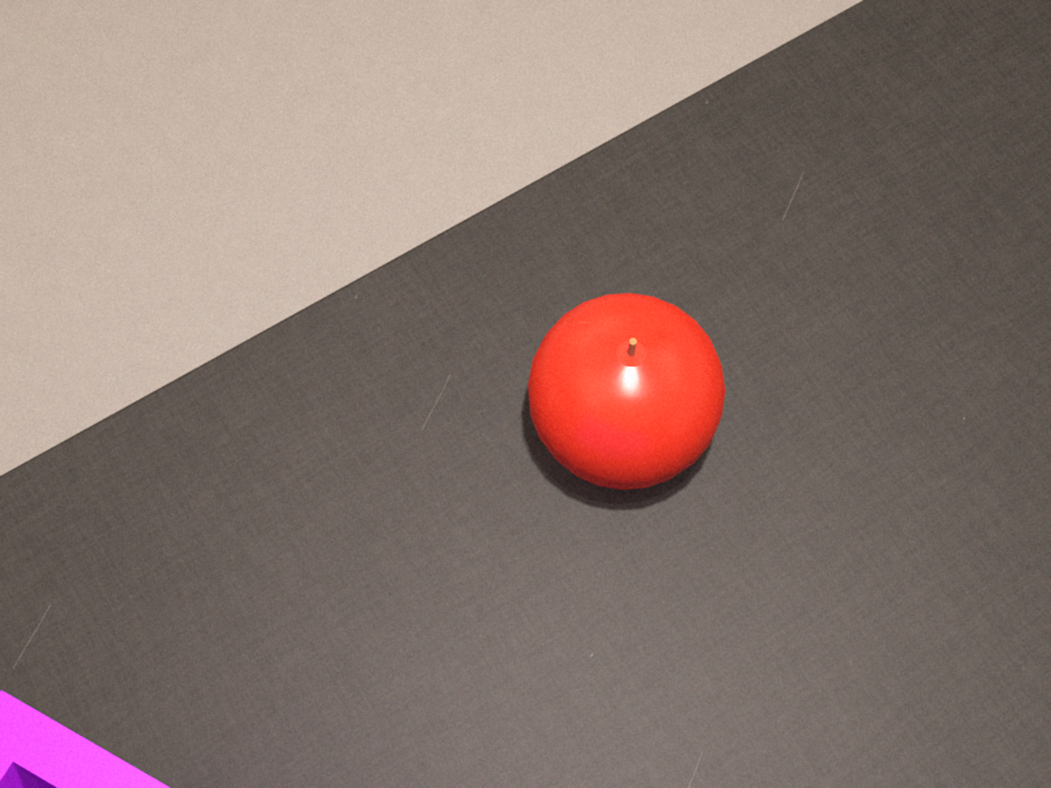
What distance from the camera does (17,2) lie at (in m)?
1.47

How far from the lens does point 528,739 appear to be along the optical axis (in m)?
0.53

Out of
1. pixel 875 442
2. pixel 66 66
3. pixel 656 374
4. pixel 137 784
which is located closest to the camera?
pixel 137 784

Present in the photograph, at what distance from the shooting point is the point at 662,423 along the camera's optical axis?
509mm

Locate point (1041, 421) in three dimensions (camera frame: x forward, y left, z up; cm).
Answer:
(57.1, -20.4, -1.1)

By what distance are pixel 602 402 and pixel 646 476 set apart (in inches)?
1.38

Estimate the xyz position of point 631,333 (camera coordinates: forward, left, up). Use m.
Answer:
(0.514, -0.038, 0.022)

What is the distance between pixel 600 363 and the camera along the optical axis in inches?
20.08

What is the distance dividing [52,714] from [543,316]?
242mm

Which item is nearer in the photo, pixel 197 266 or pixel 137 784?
pixel 137 784

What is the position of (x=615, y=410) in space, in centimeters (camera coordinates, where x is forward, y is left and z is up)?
(50.7, -3.1, -0.6)

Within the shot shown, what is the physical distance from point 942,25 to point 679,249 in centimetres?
16.6

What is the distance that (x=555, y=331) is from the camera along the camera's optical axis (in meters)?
0.53

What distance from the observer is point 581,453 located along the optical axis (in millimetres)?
518

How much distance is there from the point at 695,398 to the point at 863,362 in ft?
0.34

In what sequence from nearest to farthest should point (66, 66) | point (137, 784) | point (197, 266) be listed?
point (137, 784)
point (197, 266)
point (66, 66)

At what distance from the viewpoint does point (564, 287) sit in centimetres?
59.6

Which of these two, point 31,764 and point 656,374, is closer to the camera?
point 31,764

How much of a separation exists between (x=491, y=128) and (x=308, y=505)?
90.2 centimetres

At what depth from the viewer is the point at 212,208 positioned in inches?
54.18

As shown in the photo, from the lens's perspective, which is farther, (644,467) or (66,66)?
(66,66)

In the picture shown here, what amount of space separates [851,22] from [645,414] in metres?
0.25

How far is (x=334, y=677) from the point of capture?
0.53 m
